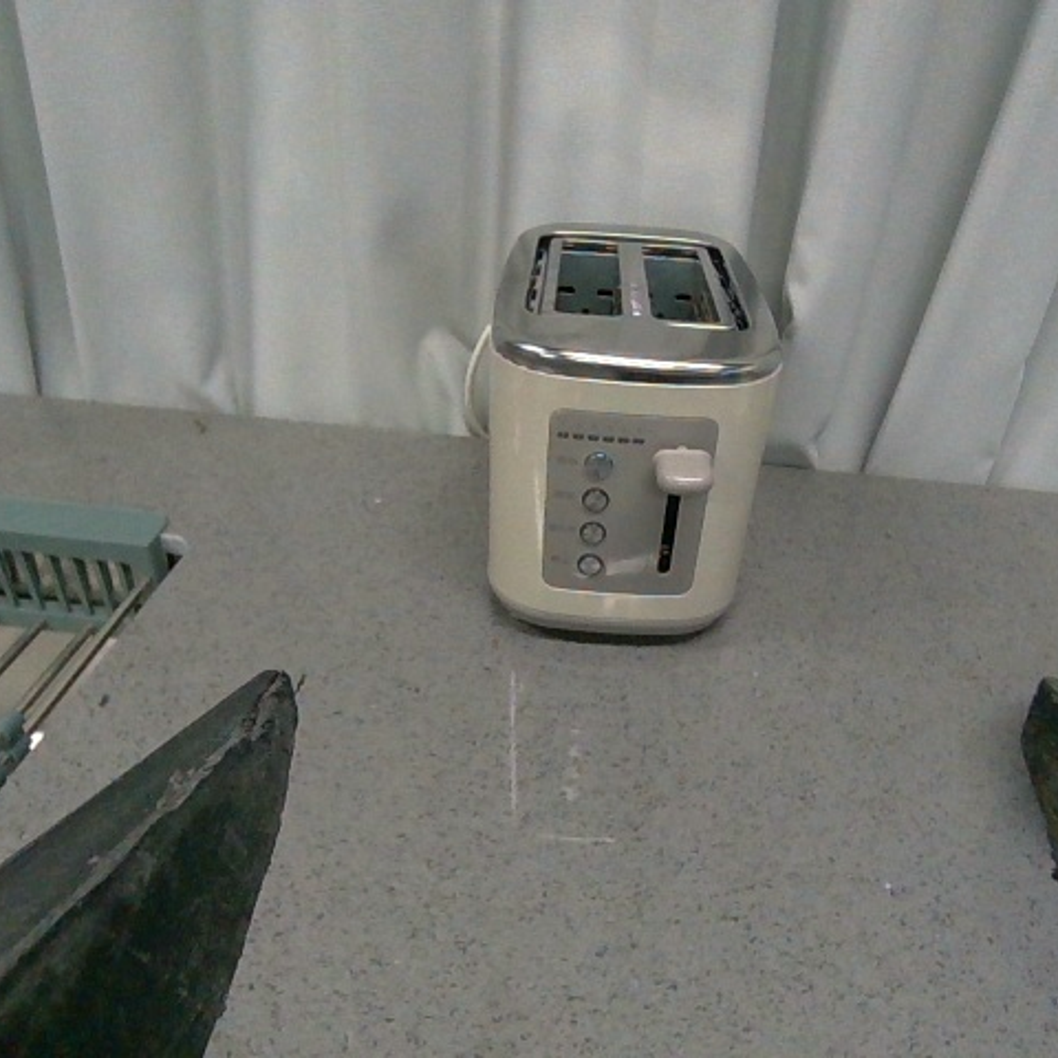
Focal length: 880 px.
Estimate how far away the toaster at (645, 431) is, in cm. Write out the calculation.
Real size: about 14.0 cm
Edge pixels: (489, 423), (762, 437)
Size in pixels = sqrt((762 - 489)^2 + (437 - 423)^2) = 273 px
Distance from the camera = focal length * real size / size in pixels = 880 * 14.0 / 273 = 45.1 cm
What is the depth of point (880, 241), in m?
0.614
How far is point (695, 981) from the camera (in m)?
0.353
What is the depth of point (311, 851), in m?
0.393
